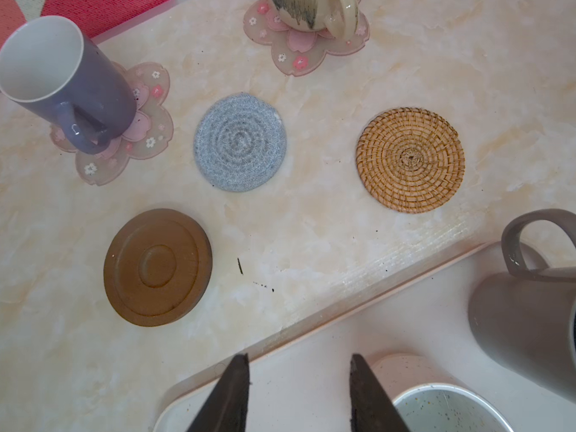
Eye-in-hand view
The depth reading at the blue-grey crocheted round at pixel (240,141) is 31.4 centimeters.
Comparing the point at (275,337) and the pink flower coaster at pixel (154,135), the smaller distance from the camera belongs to the point at (275,337).
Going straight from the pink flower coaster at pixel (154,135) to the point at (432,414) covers 38.1 centimeters.
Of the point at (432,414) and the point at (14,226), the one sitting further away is the point at (14,226).
